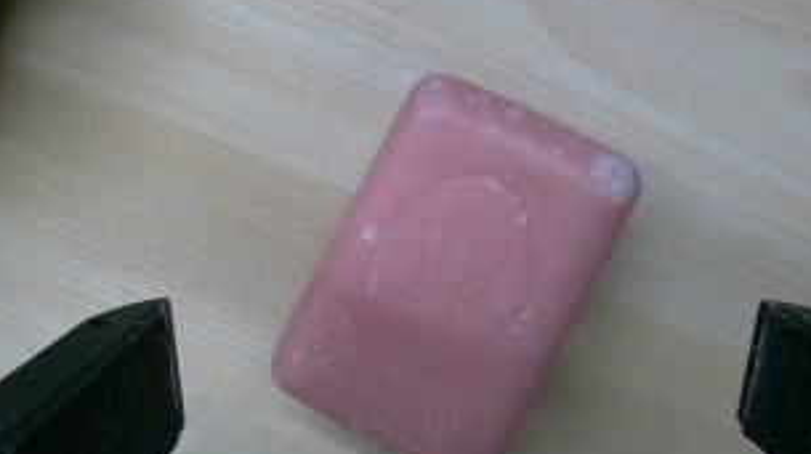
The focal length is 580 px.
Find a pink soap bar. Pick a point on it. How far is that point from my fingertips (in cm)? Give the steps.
Where the fingertips would meet: pixel (454, 314), depth ≈ 11.2 cm
Pink soap bar: pixel (466, 256), depth ≈ 11.4 cm
Ahead = object depth − fingertip depth = 11.4 − 11.2 = 0.2 cm
Right of the fingertips ≈ 0.3 cm
Down from the fingertips ≈ -1.1 cm
Total distance = √(ahead² + right² + down²) = √(0.2² + 0.3² + (-1.1)²) = 1.2 cm
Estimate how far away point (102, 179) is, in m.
0.158
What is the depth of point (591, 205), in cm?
11.2
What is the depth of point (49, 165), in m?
0.160
